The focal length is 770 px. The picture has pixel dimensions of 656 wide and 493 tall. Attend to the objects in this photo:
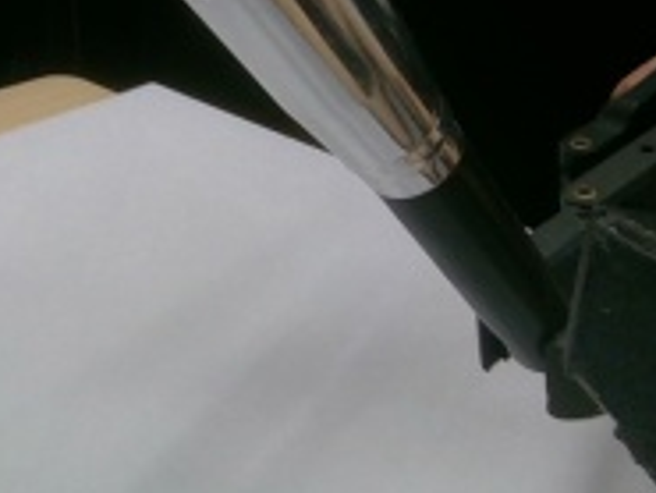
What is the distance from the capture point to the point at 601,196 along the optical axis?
211 millimetres

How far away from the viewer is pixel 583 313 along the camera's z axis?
0.101 metres

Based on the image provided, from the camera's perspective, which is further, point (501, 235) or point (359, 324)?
point (359, 324)

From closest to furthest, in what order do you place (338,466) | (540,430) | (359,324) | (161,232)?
(338,466)
(540,430)
(359,324)
(161,232)

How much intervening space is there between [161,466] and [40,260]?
0.138 metres

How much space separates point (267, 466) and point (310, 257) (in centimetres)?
14.9

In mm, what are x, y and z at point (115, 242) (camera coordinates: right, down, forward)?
(-110, -2, 389)

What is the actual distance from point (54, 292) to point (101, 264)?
0.032 metres

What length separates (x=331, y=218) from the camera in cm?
45.6

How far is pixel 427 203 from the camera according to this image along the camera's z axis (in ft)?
0.449

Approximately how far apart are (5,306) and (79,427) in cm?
7.9

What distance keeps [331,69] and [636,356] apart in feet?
0.167

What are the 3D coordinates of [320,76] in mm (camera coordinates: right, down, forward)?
(-1, -24, 108)

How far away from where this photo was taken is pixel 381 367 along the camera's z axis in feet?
1.157

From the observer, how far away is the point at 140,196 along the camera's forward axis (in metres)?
0.435

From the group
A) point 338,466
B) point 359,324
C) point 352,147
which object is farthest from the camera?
point 359,324

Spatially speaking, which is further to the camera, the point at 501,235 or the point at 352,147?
the point at 501,235

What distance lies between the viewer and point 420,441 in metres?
0.319

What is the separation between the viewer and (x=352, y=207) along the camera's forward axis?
1.551 ft

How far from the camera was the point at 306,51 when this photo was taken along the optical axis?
105 mm

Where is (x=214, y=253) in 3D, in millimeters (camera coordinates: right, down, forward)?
(-60, 4, 400)

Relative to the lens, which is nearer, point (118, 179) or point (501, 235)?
point (501, 235)

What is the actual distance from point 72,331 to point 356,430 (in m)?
0.125
